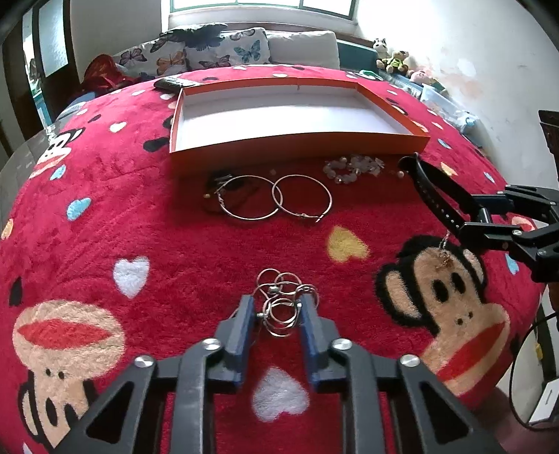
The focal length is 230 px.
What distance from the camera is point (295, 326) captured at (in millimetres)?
119

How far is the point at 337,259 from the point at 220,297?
0.259 ft

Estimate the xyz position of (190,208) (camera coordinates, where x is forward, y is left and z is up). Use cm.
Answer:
(16.5, 6.8, 1.4)

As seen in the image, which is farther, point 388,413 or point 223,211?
point 223,211

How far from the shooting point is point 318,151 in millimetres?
209

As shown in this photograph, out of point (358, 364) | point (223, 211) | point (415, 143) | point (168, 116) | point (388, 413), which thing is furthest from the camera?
point (168, 116)

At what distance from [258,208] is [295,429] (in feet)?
0.485

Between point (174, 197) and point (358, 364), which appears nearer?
point (358, 364)

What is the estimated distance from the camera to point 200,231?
15.2 centimetres

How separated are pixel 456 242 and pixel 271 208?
0.583ft

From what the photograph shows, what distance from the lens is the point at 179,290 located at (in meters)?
0.124

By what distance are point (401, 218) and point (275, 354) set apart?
15.0 centimetres

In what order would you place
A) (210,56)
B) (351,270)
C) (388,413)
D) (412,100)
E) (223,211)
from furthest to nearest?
(210,56)
(412,100)
(223,211)
(351,270)
(388,413)

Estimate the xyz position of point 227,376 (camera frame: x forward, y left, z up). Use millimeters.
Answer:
(61, 17, -48)

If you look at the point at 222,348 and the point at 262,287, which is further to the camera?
the point at 262,287

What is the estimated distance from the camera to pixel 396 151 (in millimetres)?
238

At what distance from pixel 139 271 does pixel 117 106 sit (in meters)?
0.381

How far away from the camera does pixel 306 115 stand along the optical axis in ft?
0.904

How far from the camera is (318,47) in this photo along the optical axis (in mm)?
1352

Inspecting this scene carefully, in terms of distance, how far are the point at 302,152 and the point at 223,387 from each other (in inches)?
7.70

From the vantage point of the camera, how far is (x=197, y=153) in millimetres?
172

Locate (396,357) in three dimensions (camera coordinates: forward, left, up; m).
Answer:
(0.109, -0.072, -0.078)

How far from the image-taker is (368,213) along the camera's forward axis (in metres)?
0.177
